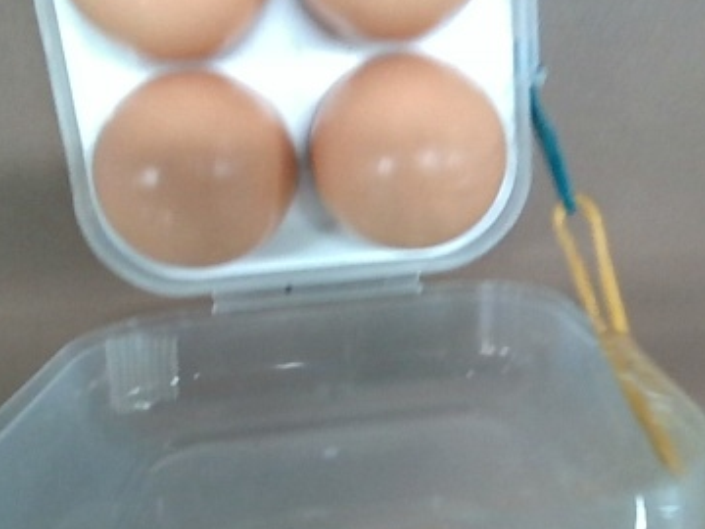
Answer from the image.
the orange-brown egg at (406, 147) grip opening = 0.041 metres
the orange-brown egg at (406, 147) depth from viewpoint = 0.147 metres
